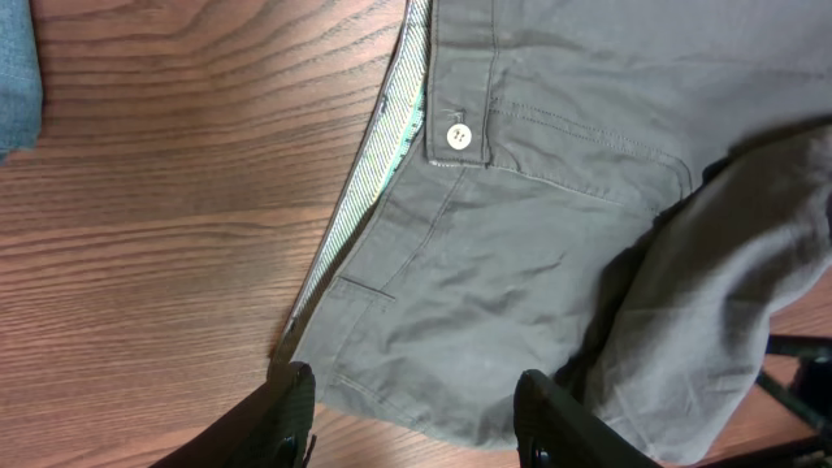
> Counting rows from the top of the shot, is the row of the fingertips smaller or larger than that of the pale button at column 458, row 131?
Larger.
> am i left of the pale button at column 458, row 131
Yep.
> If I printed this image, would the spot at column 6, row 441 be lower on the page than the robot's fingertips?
Yep.
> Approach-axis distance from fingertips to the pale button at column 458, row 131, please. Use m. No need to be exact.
0.20 m.
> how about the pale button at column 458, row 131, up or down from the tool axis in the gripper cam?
Up.
